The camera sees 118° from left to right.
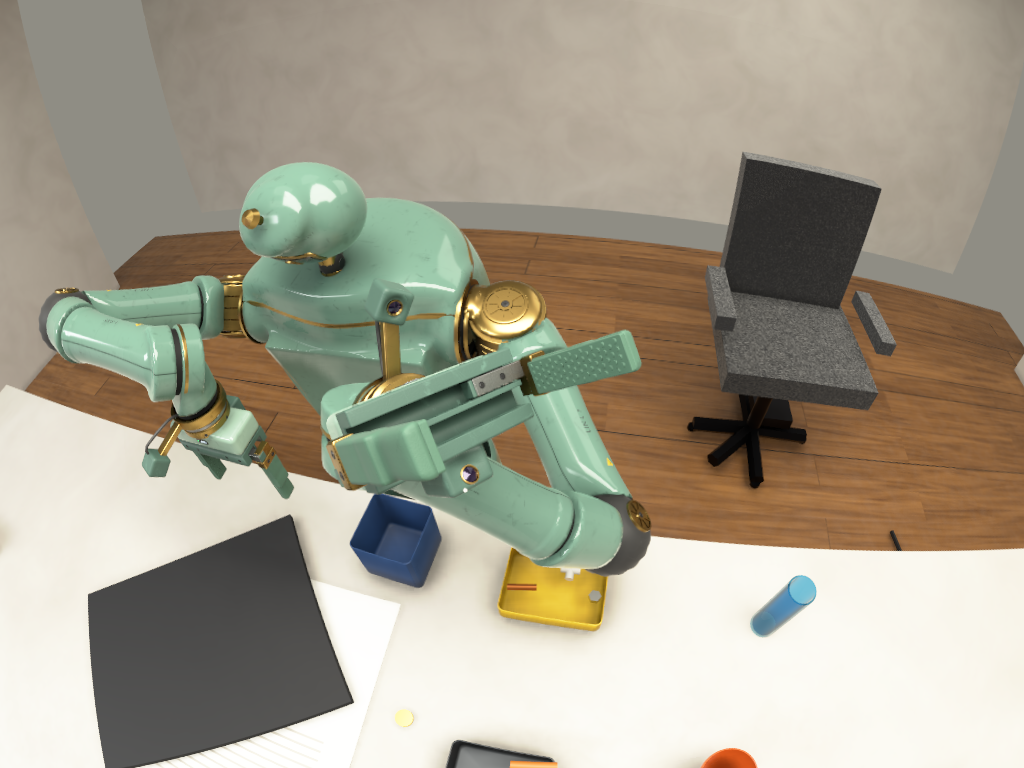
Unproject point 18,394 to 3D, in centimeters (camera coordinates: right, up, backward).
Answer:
(-165.8, -3.5, -107.6)

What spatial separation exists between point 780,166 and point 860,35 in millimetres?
2043

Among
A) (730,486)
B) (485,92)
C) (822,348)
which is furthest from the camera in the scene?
(485,92)

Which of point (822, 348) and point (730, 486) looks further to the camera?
point (730, 486)

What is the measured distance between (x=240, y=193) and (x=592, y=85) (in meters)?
3.07

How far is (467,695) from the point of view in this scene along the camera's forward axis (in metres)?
0.59

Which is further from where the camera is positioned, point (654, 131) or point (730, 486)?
point (654, 131)

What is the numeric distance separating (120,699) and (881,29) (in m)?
4.13

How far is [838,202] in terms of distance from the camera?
126.1 cm

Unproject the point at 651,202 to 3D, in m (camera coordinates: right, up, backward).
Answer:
(0.952, 1.239, -3.141)

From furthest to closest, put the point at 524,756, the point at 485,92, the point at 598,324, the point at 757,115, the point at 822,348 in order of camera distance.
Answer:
1. the point at 485,92
2. the point at 757,115
3. the point at 598,324
4. the point at 822,348
5. the point at 524,756

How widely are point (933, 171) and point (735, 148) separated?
60.12 inches

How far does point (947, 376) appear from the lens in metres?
2.00

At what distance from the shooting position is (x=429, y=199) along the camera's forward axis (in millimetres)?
3476

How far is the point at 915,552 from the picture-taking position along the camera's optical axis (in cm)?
66.2

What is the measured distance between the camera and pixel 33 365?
231.8 cm

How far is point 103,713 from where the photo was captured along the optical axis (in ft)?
1.60

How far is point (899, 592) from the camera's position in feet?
2.02

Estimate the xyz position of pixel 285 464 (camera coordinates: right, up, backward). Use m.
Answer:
(-0.909, -0.323, -1.832)

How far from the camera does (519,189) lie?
129.42 inches

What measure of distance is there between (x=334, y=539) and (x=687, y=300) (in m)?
2.22

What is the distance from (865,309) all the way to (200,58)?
179.72 inches

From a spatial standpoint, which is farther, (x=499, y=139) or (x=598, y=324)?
(x=499, y=139)
